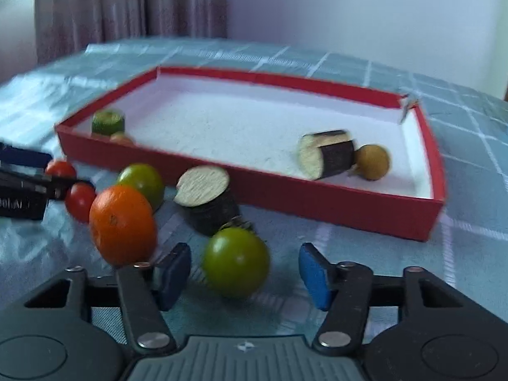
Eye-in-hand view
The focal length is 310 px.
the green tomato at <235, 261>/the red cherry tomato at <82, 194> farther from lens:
the red cherry tomato
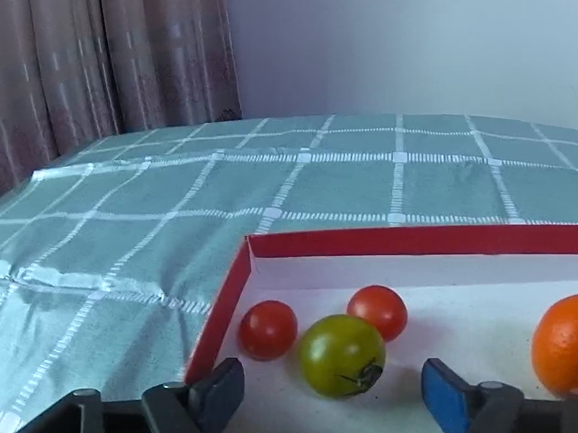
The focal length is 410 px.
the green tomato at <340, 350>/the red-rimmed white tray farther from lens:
the red-rimmed white tray
